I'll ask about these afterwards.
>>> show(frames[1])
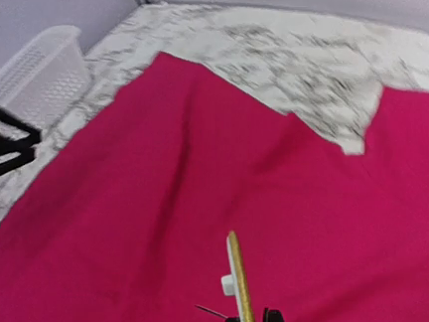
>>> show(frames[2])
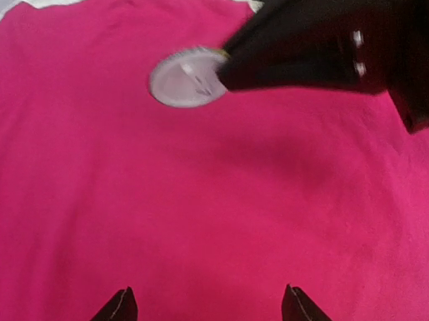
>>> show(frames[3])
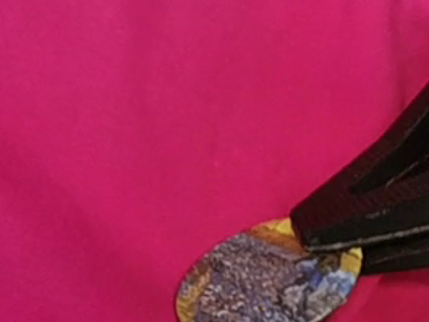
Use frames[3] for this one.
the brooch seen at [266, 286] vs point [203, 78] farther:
point [203, 78]
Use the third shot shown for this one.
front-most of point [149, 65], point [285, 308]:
point [285, 308]
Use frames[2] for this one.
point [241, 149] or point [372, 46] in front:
point [372, 46]
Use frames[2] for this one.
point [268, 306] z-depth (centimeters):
14.7
